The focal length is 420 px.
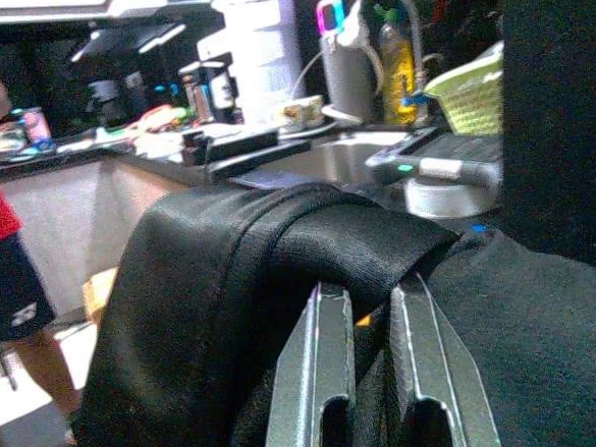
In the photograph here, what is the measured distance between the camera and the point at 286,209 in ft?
0.351

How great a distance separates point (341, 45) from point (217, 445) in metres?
0.915

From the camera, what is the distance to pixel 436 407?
0.062 metres

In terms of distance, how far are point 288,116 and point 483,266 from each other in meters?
1.119

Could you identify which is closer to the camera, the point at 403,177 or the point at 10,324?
the point at 403,177

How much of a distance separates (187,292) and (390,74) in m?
0.905

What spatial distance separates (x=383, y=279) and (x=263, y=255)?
30mm

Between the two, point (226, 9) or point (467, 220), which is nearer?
point (467, 220)

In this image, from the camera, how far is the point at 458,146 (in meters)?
0.432

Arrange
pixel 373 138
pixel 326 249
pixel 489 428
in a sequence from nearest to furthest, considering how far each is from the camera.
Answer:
pixel 489 428, pixel 326 249, pixel 373 138

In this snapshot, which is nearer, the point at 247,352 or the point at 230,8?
the point at 247,352

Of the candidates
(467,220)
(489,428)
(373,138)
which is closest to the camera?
(489,428)

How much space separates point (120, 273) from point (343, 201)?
79 mm

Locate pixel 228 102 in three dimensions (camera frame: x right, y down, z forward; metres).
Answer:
(-0.229, -0.403, 1.388)

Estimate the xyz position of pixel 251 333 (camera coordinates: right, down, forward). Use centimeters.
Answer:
(-1.1, 2.7, 10.1)

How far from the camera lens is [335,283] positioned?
0.303ft

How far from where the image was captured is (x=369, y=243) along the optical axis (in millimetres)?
94

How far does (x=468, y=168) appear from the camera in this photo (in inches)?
14.86

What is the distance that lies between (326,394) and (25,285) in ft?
3.639

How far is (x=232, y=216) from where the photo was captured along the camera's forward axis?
0.111 m

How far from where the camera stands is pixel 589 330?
0.288 ft

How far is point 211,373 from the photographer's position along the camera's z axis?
0.101 metres

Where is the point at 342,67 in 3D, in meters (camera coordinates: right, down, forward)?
(0.101, -0.352, 0.933)
